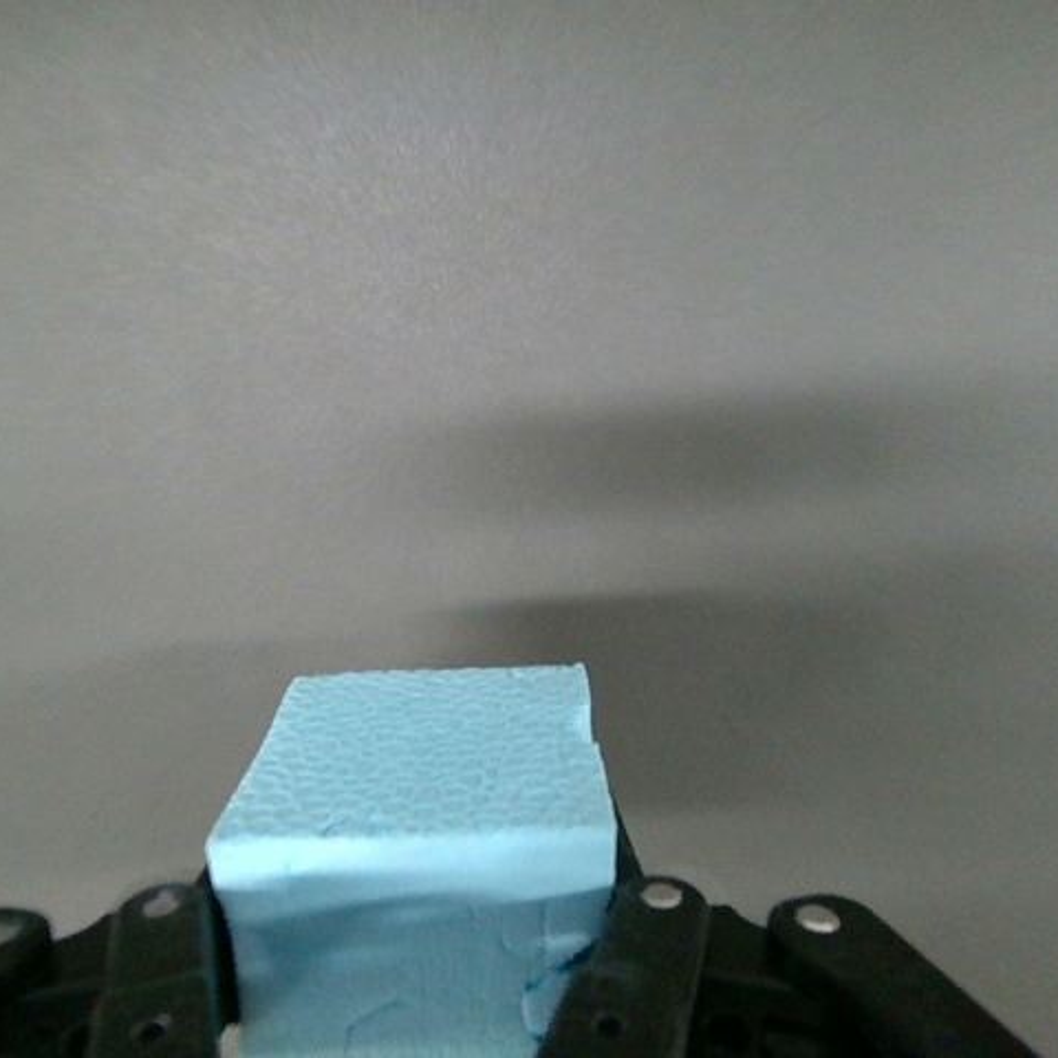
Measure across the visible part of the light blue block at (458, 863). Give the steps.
Physical span ≈ 5.4 cm
Edge pixels: (210, 872), (613, 859)
Span in pixels = √((613 - 210)² + (872 - 859)²) = 403 px
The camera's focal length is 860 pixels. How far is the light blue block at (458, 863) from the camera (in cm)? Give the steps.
Depth = focal length × physical span / span in pixels = 860 × 5.4 / 403 = 11.5 cm
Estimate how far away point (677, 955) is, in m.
0.10
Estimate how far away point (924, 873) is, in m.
0.28
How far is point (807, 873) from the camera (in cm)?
27.7
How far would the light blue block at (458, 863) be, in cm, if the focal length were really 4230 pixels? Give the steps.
Depth = focal length × physical span / span in pixels = 4230 × 5.4 / 403 = 56.7 cm
